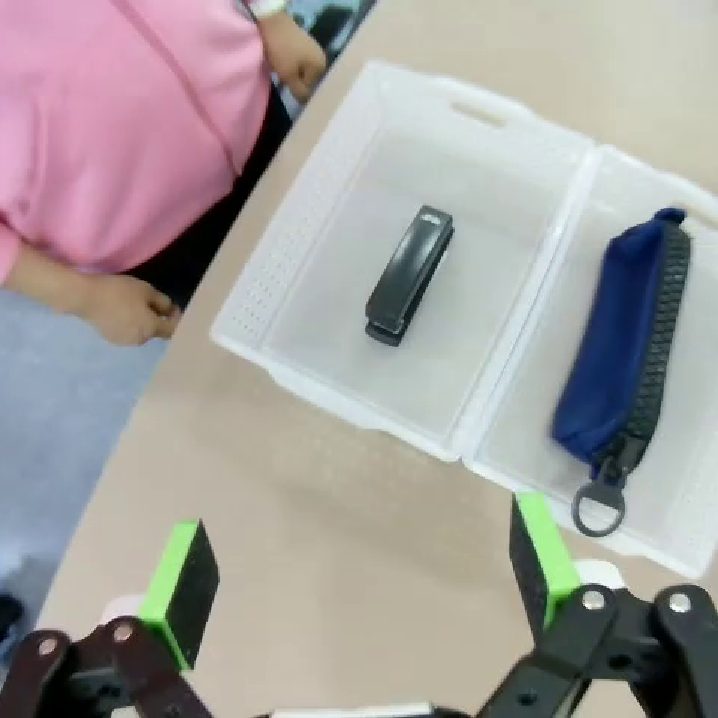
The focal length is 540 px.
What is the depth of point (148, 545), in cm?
47.7
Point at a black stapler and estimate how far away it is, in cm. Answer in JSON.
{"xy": [404, 280], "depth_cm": 42.4}
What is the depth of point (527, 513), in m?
0.125
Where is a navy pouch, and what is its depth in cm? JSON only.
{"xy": [608, 410], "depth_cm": 35.2}
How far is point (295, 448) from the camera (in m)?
0.468
